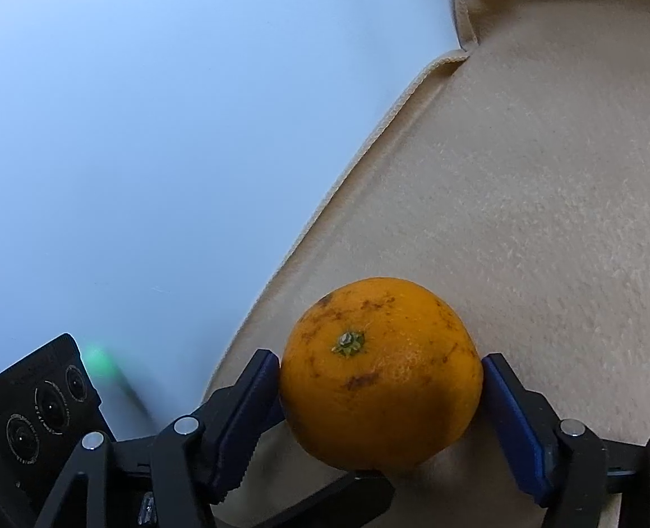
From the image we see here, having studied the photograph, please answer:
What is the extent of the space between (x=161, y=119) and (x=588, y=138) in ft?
0.586

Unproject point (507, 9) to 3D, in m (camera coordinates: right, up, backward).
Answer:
(0.095, 0.144, -0.133)

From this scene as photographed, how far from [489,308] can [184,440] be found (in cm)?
10.4

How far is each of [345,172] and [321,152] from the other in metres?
0.018

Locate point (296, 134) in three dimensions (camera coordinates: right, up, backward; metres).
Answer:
(-0.016, 0.064, -0.165)

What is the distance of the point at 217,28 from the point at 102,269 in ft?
0.421

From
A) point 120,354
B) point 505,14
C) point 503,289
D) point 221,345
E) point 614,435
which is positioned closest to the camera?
point 614,435

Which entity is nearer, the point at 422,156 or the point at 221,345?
the point at 422,156

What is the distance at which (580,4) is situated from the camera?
0.326ft

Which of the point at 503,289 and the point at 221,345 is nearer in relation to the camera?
the point at 503,289

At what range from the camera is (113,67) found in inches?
4.37

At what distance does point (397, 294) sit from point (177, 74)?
13.1 centimetres

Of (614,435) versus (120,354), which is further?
(120,354)

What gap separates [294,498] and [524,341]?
13.3 centimetres

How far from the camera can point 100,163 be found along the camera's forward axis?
0.130 meters

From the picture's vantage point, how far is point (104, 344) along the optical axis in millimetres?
174

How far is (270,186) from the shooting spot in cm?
17.5

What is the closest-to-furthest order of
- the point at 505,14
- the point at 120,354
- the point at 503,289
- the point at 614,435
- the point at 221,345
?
the point at 614,435, the point at 503,289, the point at 505,14, the point at 120,354, the point at 221,345

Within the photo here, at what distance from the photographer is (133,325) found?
178 mm

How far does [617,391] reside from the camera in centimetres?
6.8

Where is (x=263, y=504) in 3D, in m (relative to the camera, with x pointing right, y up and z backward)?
(-0.040, -0.135, -0.159)

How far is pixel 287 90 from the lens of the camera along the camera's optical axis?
0.151 meters

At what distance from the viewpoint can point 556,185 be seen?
104 millimetres
